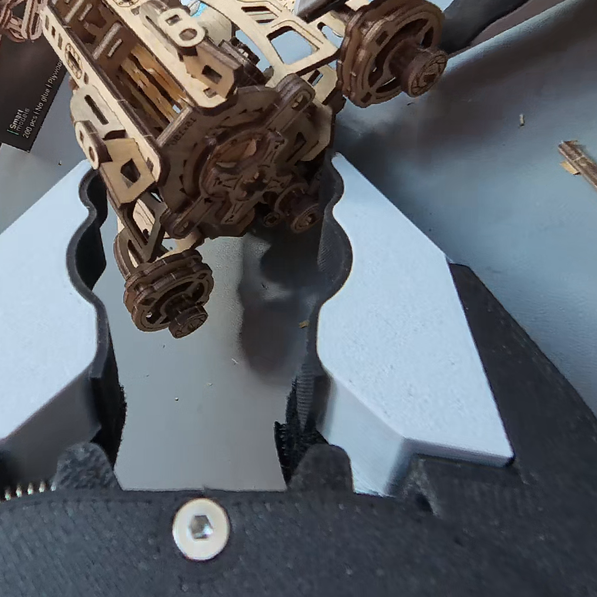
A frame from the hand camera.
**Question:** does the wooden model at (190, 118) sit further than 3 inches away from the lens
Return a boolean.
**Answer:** true

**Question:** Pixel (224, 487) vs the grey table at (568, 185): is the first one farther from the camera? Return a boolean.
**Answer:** true

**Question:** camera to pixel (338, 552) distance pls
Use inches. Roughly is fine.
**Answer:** 2 inches or so.

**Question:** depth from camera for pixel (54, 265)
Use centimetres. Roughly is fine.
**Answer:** 8 centimetres, roughly.

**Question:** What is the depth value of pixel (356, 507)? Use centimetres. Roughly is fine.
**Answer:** Depth: 6 centimetres.

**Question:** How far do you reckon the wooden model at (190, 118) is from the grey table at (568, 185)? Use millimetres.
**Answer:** approx 93 millimetres

